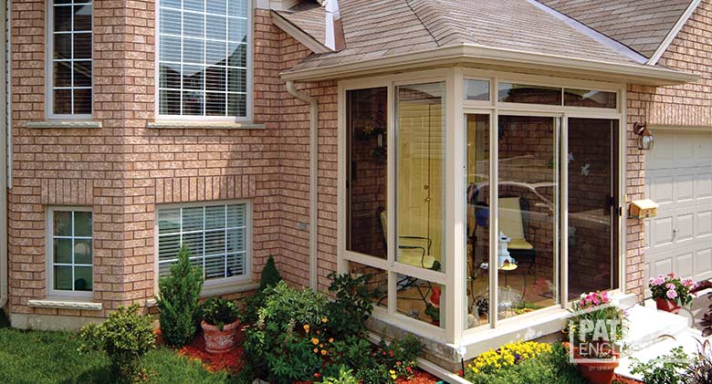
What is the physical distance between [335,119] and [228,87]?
1.75m

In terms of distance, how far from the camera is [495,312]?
636cm

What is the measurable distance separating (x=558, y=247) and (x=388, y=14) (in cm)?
350

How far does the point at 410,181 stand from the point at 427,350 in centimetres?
182

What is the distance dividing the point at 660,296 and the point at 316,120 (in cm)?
530

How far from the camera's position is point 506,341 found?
6355mm

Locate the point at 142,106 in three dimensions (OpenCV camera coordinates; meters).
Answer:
(-2.66, -1.07, 7.42)

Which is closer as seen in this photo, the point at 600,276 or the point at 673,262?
the point at 600,276

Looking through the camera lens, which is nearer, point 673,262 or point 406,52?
point 406,52

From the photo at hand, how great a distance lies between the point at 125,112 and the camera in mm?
7309

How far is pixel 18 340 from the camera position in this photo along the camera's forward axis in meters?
7.15

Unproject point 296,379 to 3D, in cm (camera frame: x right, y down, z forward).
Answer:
(-61, 192, 609)

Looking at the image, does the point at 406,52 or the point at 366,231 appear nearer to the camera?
the point at 406,52

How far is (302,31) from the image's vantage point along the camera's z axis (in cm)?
771

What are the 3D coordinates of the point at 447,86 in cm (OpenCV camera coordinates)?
(92, -106, 596)

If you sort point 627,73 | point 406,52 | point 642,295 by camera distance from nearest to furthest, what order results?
1. point 406,52
2. point 627,73
3. point 642,295

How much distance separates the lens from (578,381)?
618 centimetres

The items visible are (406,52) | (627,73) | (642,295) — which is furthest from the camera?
(642,295)

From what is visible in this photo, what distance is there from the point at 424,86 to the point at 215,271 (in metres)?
3.97

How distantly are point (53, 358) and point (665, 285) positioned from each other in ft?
25.7

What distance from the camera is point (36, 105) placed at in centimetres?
748

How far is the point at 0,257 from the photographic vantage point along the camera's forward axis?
771 cm

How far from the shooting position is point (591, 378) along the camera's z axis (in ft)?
20.3
